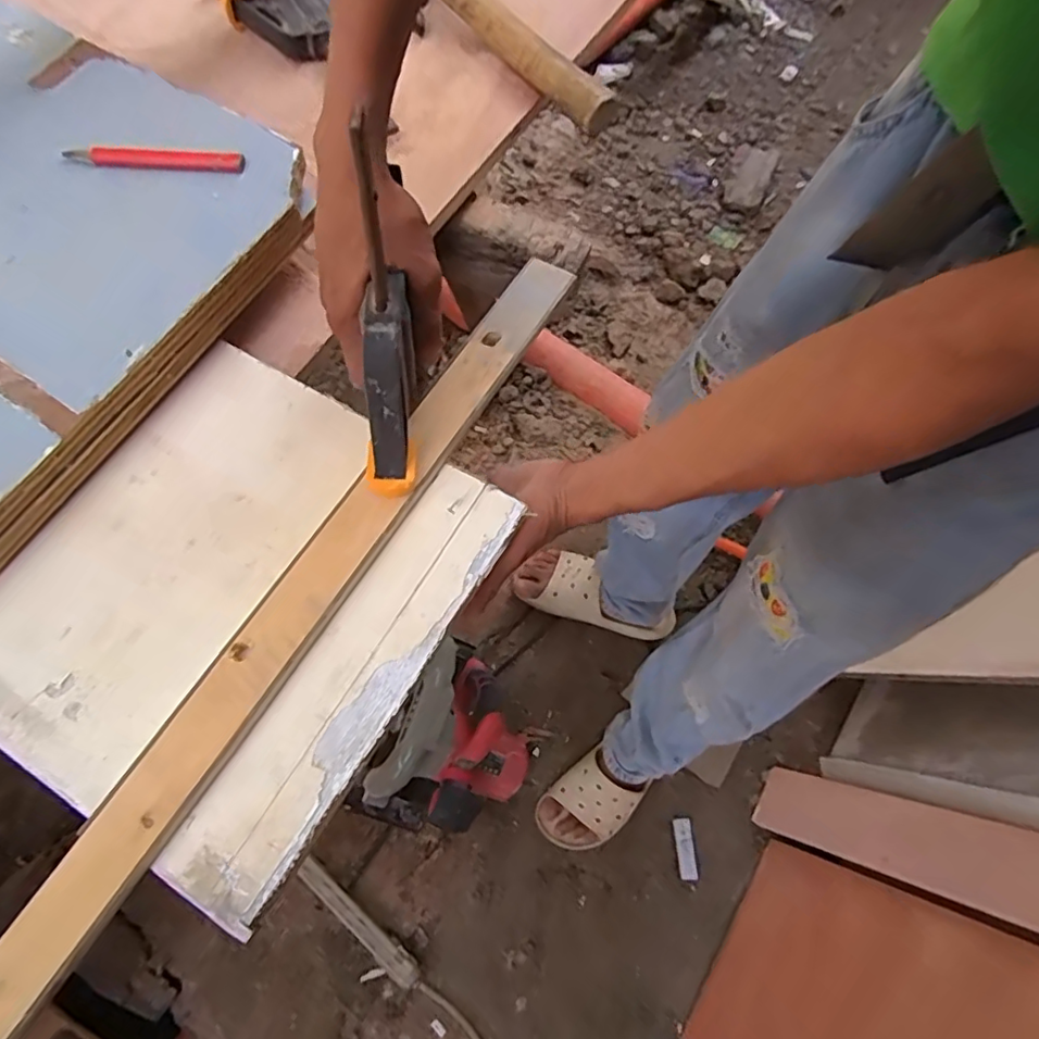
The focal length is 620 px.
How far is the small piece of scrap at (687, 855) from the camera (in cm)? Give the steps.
Endpoints: (681, 817), (690, 885)
True span ~ 10.2 cm
Apparent span = sqrt((690 - 681)**2 + (885 - 817)**2) = 69 px
Depth = focal length * true span / apparent span = 620 * 10.2 / 69 = 91.7 cm
